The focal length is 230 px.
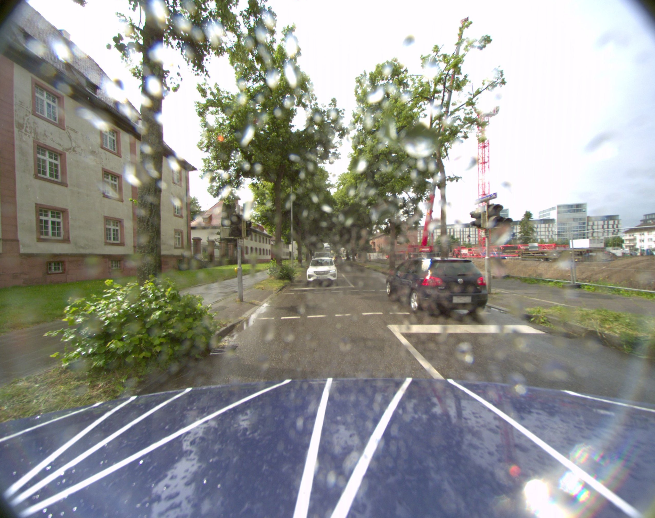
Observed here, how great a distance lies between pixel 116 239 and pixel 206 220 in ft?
95.2

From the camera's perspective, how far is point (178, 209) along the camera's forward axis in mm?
25023

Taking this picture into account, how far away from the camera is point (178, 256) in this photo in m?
24.3

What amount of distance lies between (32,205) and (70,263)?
347cm

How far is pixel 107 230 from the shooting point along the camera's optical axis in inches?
661

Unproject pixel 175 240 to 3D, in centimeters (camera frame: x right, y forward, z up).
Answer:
(-1547, 2413, 186)

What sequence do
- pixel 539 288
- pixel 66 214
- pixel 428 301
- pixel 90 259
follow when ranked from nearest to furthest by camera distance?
pixel 428 301 → pixel 539 288 → pixel 66 214 → pixel 90 259

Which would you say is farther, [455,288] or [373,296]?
[373,296]

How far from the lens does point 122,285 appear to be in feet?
37.7

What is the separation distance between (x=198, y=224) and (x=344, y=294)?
4257cm

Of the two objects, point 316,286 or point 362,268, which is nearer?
point 316,286

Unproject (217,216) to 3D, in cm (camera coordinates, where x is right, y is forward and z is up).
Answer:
(-2133, 4580, 821)

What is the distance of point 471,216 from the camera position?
833 centimetres

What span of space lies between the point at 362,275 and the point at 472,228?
1108 cm

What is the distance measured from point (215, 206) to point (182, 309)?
49.4 metres

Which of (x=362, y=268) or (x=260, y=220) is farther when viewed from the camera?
(x=362, y=268)

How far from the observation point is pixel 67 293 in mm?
9437

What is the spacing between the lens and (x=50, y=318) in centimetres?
592

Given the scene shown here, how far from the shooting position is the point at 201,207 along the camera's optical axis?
62.0m

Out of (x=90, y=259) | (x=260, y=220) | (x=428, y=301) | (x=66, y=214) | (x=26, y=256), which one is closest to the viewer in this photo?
(x=428, y=301)

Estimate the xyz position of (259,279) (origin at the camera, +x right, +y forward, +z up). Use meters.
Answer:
(-4.59, 15.83, -1.41)

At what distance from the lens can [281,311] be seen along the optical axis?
293 inches

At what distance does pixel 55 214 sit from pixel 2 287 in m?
4.59
